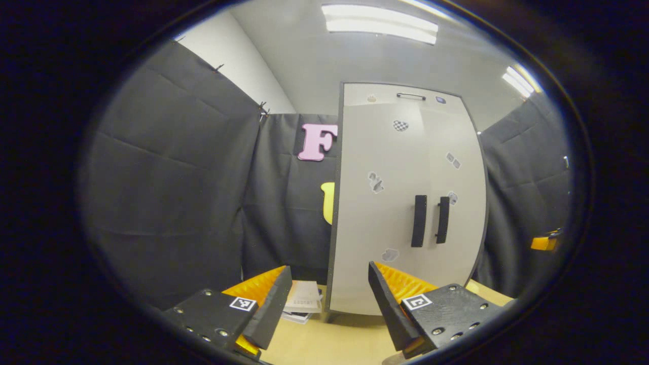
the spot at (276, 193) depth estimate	98cm
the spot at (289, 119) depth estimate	105cm
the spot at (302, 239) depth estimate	92cm
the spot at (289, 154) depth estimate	101cm
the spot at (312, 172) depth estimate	98cm
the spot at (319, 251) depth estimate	90cm
